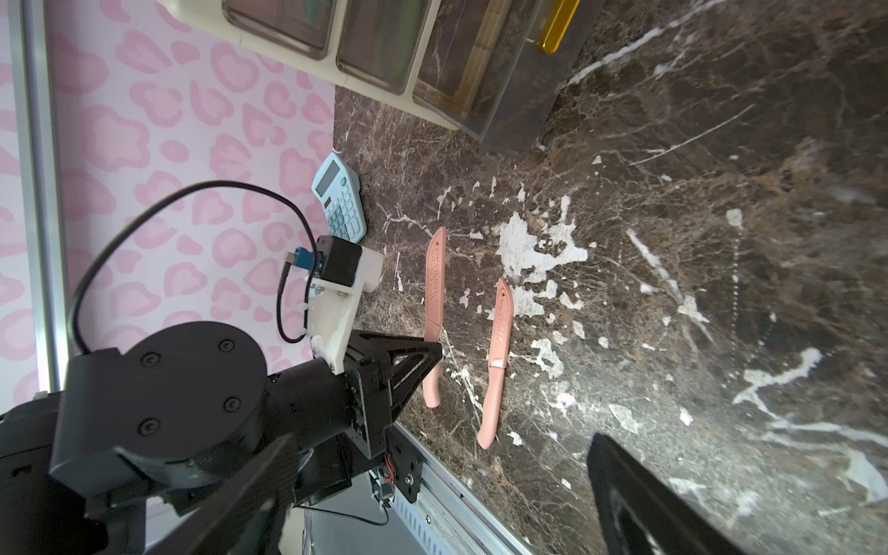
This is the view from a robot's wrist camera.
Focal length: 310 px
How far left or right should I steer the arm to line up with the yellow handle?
Right by 71 mm.
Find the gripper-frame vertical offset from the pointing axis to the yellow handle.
Up by 128 mm.
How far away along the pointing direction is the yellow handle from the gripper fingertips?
197 mm.
